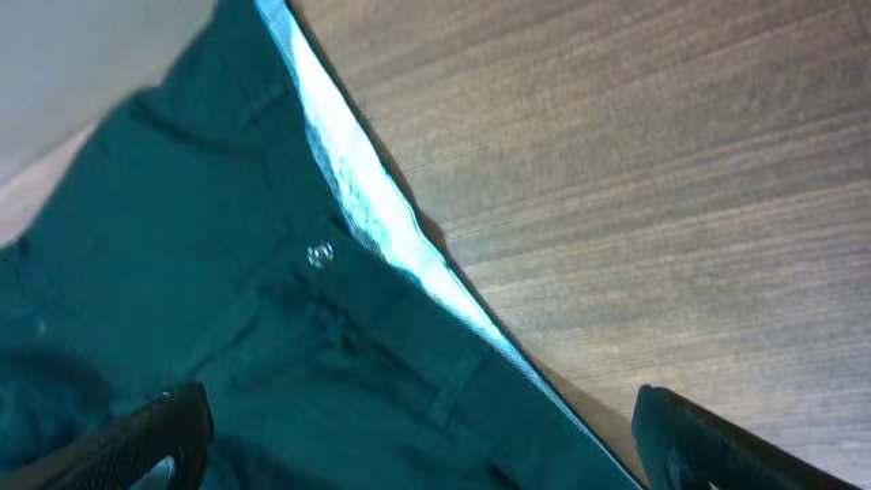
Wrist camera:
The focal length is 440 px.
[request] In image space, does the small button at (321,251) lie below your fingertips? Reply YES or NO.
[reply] NO.
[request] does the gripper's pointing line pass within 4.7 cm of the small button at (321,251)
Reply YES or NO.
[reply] NO
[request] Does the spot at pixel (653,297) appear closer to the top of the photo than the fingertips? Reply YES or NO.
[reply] YES.
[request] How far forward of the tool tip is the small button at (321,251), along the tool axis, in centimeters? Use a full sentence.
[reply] Only counting the approach direction, the small button at (321,251) is forward of the fingertip plane by 18.6 cm.
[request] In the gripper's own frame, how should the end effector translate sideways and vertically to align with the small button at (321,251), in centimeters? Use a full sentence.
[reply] To line the gripper up with the small button at (321,251) in its own frame, it should move 7.2 cm to the left and 5.2 cm down.
